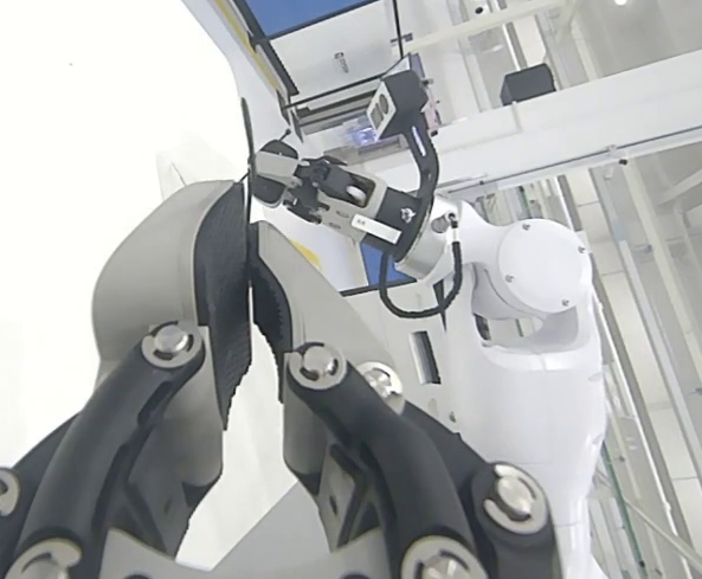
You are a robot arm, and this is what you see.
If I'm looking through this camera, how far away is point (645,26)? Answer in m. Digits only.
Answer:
3.677
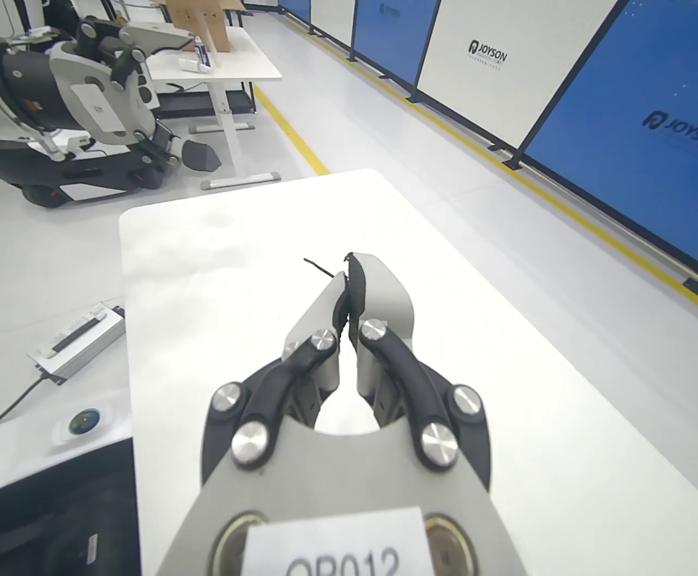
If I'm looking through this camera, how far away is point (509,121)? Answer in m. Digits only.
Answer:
1.845
